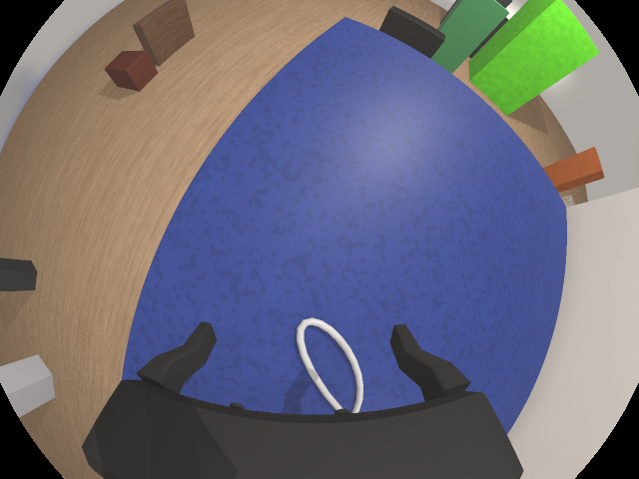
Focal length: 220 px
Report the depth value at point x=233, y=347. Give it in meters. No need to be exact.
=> approx. 0.15 m
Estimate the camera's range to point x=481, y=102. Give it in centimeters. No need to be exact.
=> approx. 25 cm
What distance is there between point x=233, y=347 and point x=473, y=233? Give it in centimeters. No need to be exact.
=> approx. 27 cm
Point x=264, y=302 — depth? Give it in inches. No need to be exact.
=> approx. 6 in
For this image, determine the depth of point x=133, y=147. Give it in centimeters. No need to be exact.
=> approx. 74 cm
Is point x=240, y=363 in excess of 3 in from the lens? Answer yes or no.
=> yes
